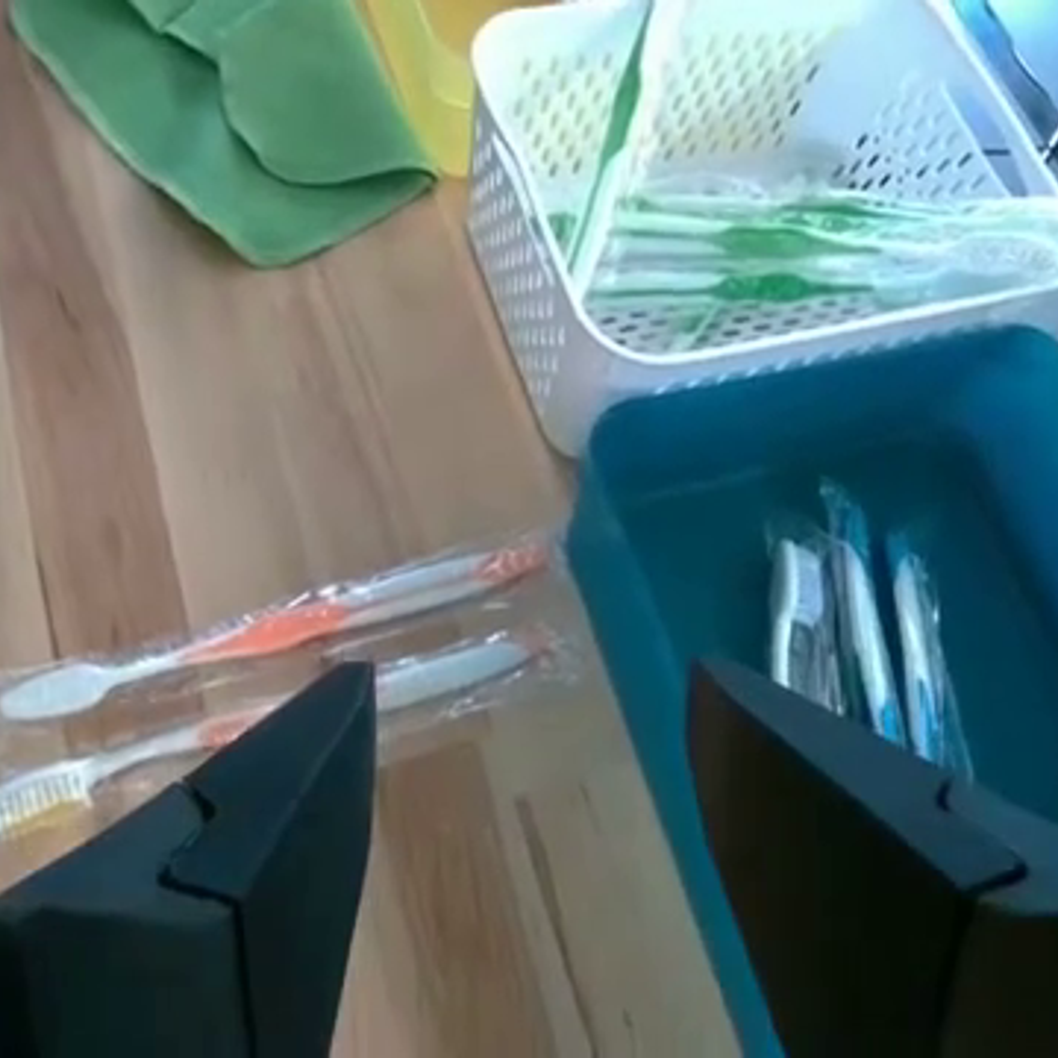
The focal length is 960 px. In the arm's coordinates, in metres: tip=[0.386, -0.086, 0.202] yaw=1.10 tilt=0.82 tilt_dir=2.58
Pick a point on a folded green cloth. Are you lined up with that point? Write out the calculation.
Folded green cloth: at (260, 107)
Spot straight below the gripper: (427, 882)
Gap right in the picture ≈ -0.076 m
Gap up in the picture ≈ 0.300 m
Picture right, in the arm's axes = (cos(yaw), sin(yaw)) = (cos(1.10), sin(1.10)) = (0.454, 0.891)
Picture up, in the arm's axes = (-sin(yaw), cos(yaw)) = (-0.891, 0.454)
Move = gap right × picture right + gap up × picture up = -0.076 × (0.454, 0.891) + 0.300 × (-0.891, 0.454) = (-0.302, 0.068) m
Target = tip + move = (0.386, -0.086) + (-0.302, 0.068) = (0.084, -0.018) m
Length of the move = √((-0.302)² + 0.068²) = 0.310 m
Lined up (within 0.02 m)? 0.310 ≥ 0.02, so no
